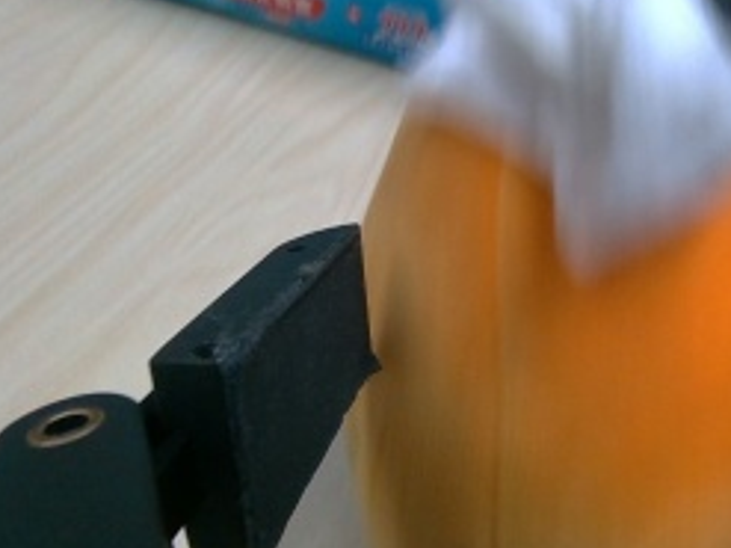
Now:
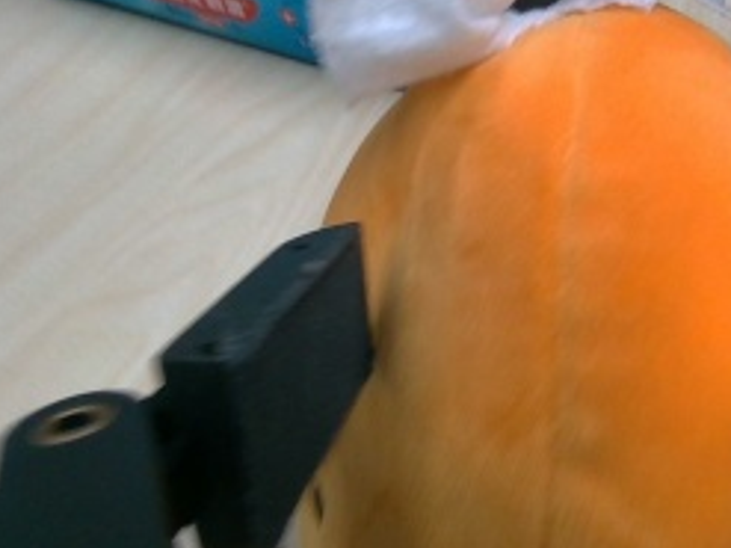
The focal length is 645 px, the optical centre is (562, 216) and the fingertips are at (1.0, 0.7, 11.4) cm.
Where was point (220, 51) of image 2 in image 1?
[285, 45]
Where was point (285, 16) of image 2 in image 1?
[351, 14]
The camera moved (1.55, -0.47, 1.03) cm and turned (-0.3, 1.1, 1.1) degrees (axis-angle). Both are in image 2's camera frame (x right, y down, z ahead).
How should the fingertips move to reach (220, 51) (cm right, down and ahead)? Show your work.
Match in image 1: (285, 45)
Lens distortion: small
Corrected for the turn = (285, 45) rotated by (0.3, -1.1, -1.1) degrees = (267, 45)
Shift in x = 267 − 220 = 47 px
Pixels from centre = 267 − 562 = -295 px
Depth = (focal length × move right − pixels from centre × move ahead) ÷ shift = (645 × 1.55 − (-295) × 1.03) ÷ 47 = (999.75 − (-303.85)) ÷ 47 = 1303.6 ÷ 47 = 27.7 cm
Right of the camera ≈ -14.8 cm
Down from the camera ≈ -7.2 cm
From the fingertips = (right, down, depth) − fingertips = (-14.8, -7.2, 27.7) − (1.0, 0.7, 11.4) = (-15.8, -7.9, 16.3) cm
Is that point where the fingertips would close? no
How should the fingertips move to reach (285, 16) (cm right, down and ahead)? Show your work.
Match in image 1: (351, 14)
Lens distortion: small
Corrected for the turn = (351, 14) rotated by (0.3, -1.1, -1.1) degrees = (333, 13)
Shift in x = 333 − 285 = 48 px
Pixels from centre = 333 − 562 = -229 px
Depth = (focal length × move right − pixels from centre × move ahead) ÷ shift = (645 × 1.55 − (-229) × 1.03) ÷ 48 = (999.75 − (-235.87)) ÷ 48 = 1235.62 ÷ 48 = 25.7 cm
Right of the camera ≈ -11.2 cm
Down from the camera ≈ -8.1 cm
From the fingertips = (right, down, depth) − fingertips = (-11.2, -8.1, 25.7) − (1.0, 0.7, 11.4) = (-12.2, -8.8, 14.3) cm
Is that point where the fingertips would close? no
